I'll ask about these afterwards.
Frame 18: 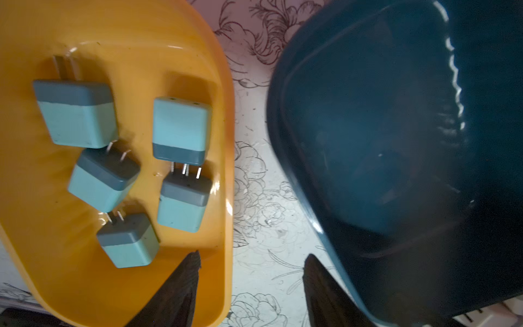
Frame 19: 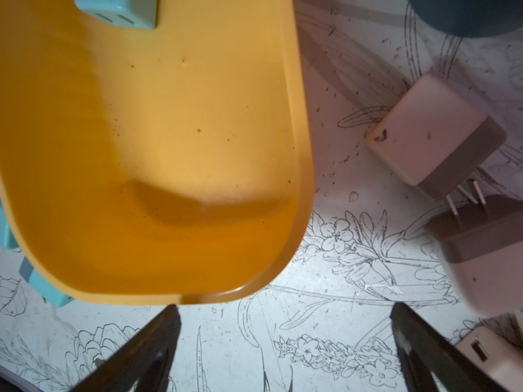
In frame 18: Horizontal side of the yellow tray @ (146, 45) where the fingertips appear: right
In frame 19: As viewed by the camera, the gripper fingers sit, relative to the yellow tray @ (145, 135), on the right.
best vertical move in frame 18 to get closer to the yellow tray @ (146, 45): up
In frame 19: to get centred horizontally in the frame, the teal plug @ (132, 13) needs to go right.
